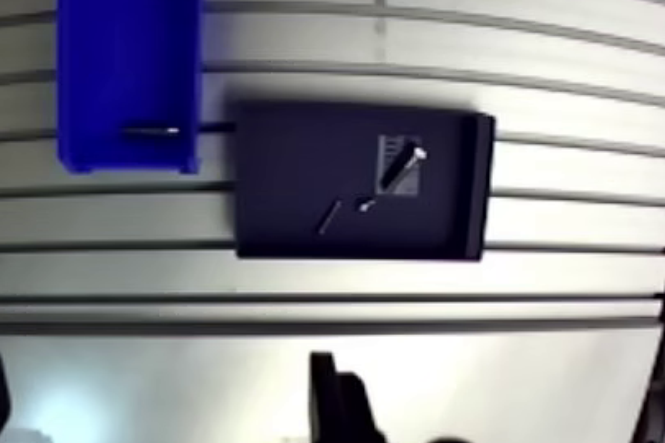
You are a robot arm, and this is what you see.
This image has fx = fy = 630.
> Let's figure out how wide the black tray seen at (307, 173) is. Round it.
The span of the black tray seen at (307, 173) from edge to edge is 13 centimeters.
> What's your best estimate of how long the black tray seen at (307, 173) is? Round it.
In the real world, the longest dimension of the black tray seen at (307, 173) is about 21 centimeters.
